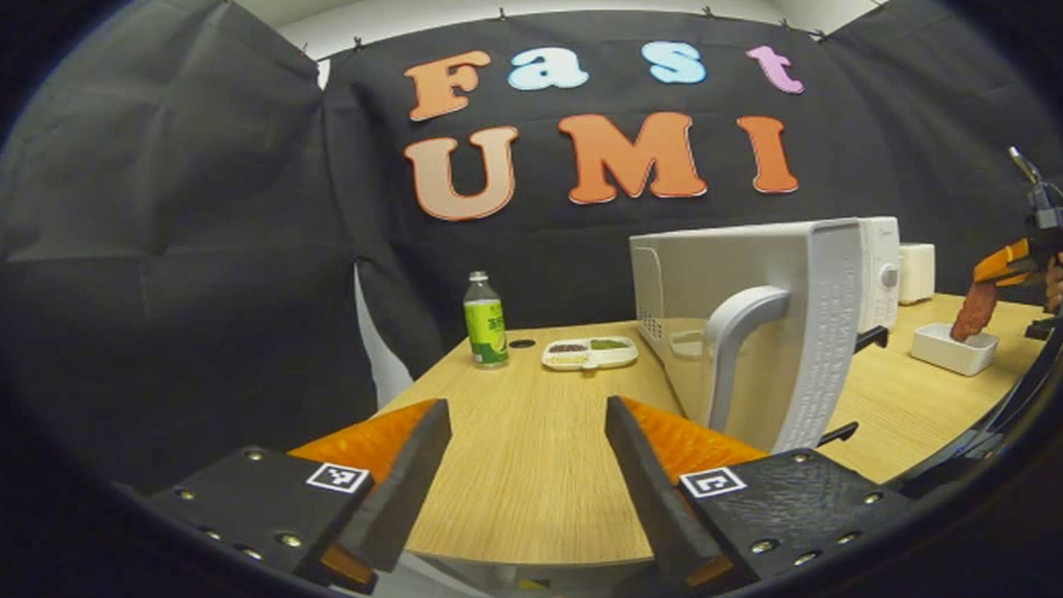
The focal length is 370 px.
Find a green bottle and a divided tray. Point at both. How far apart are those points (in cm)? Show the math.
Green bottle: pixel (484, 320), depth ≈ 55.9 cm
Divided tray: pixel (589, 352), depth ≈ 60.7 cm
Offset in the image plane ≈ 18.8 cm
Depth offset = 60.7 - 55.9 = 4.8 cm
Straight-line distance = √(offset in the image plane² + depth offset²) = √(18.8² + 4.8²) = 19.4 cm
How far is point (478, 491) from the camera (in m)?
0.254
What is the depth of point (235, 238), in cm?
60.7
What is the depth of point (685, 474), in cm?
8.0
